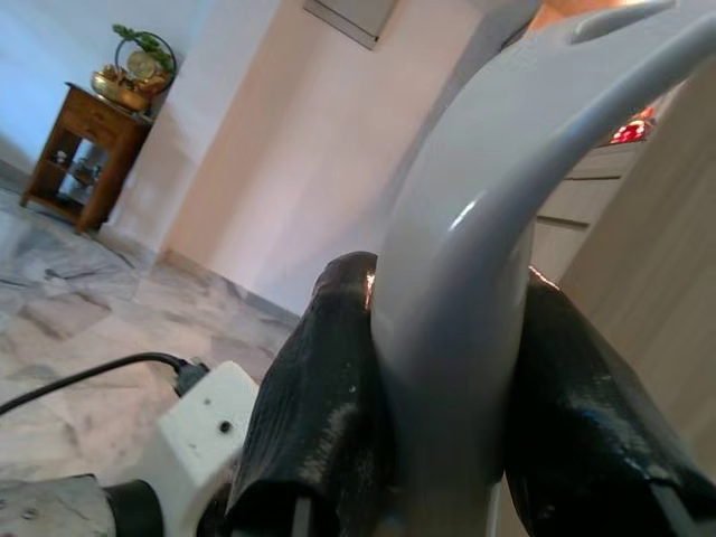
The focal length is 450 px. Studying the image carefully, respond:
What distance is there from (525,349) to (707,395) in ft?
3.32

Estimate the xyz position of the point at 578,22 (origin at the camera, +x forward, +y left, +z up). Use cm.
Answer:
(7.1, -3.5, 3.8)

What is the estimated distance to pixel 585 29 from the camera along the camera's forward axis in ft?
0.23

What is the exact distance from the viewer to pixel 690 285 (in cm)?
78.2

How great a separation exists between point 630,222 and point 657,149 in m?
0.13

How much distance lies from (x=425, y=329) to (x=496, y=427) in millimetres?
20

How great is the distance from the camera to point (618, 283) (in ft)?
2.56

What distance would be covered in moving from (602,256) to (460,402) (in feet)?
2.69

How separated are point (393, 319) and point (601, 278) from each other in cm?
83.2

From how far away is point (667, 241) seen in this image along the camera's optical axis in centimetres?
76.9

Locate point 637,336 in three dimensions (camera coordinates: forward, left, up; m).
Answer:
(0.801, -0.504, -0.131)

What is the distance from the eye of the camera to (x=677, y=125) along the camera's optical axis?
736 millimetres

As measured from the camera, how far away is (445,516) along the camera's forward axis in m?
0.07

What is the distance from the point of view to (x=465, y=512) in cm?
7.0

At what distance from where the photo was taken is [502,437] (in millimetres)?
65

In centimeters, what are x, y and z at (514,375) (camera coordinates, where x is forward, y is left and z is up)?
(6.3, -2.2, -1.6)

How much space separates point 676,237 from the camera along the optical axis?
2.519 feet
